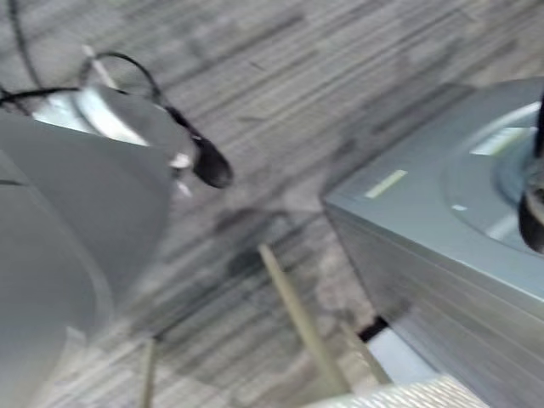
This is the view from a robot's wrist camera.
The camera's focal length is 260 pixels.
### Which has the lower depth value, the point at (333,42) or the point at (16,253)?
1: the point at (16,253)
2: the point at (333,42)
1

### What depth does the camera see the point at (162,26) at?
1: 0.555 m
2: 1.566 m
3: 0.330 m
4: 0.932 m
1

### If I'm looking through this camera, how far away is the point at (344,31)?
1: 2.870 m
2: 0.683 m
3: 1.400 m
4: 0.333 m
2

